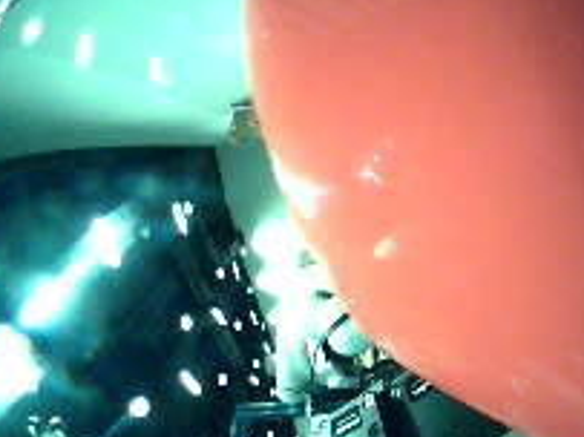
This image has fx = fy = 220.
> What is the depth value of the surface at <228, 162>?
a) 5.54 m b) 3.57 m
a) 5.54 m
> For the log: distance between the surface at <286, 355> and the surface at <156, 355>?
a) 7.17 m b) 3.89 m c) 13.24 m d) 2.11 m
b) 3.89 m
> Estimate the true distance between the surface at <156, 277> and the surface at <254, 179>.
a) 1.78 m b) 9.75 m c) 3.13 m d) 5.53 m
c) 3.13 m
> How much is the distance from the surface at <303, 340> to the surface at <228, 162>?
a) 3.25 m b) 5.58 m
b) 5.58 m
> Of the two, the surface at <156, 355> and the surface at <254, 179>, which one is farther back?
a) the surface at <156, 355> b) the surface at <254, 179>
b) the surface at <254, 179>
